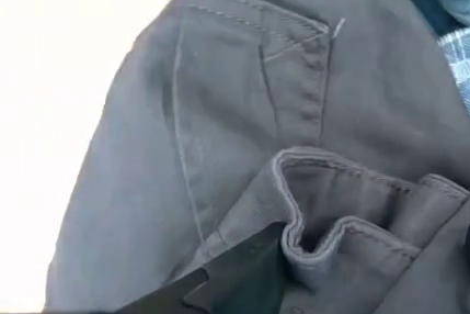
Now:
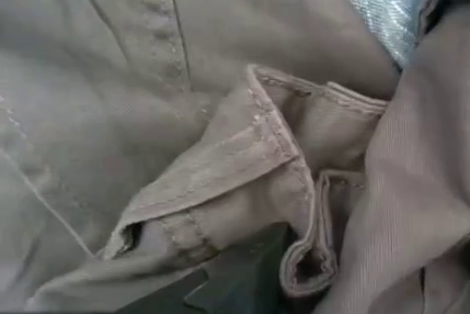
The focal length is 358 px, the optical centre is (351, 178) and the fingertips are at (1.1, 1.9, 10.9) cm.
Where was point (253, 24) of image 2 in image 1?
[387, 121]
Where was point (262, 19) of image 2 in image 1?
[396, 119]
